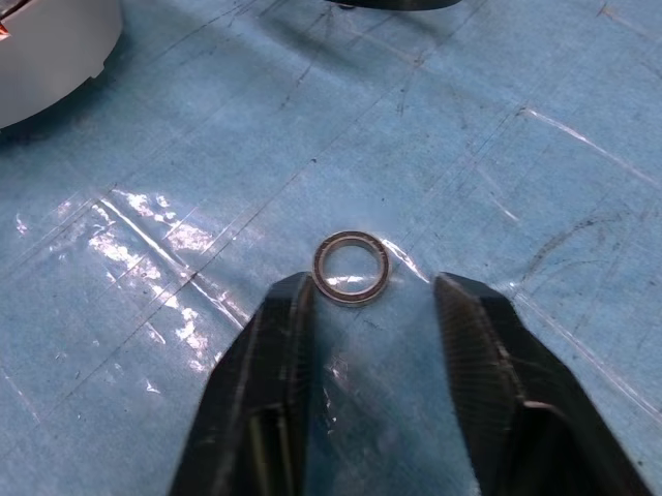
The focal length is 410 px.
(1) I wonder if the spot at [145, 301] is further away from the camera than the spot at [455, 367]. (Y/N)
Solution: Y.
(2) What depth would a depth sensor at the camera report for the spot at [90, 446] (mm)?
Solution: 90
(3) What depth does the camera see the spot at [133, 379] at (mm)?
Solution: 96
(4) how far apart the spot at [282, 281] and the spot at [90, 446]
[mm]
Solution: 57
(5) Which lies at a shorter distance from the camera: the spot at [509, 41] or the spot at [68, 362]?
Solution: spot at [68, 362]
